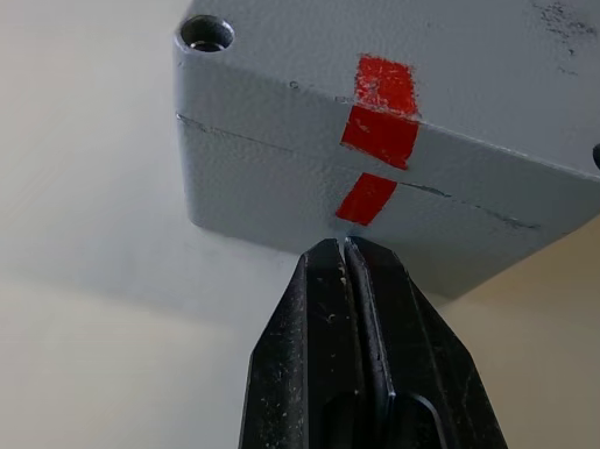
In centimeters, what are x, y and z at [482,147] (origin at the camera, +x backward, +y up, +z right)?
(-6.7, 1.1, 2.7)

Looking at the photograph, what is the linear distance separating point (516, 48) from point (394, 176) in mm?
31

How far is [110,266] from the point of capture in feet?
0.344

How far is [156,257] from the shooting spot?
0.357 ft

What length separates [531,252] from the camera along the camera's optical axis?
87mm

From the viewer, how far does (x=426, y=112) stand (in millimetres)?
67

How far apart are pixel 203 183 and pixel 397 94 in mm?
41

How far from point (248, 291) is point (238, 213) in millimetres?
23

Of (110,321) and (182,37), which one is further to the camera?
(110,321)

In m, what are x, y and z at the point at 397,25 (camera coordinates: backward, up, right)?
(-0.075, 0.033, 0.016)

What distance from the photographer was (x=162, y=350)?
0.099 m

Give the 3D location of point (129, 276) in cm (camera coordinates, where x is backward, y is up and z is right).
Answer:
(-10.5, -1.2, -3.9)

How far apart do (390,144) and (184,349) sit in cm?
6.3

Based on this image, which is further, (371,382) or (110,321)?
(110,321)

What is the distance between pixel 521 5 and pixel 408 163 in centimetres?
4.1

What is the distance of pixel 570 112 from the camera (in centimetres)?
7.3

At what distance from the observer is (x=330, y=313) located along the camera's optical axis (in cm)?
7.3

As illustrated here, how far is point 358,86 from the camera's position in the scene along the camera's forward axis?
6.6cm

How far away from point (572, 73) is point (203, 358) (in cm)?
9.0

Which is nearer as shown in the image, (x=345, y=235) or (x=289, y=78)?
(x=289, y=78)

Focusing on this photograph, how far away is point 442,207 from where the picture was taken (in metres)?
0.081
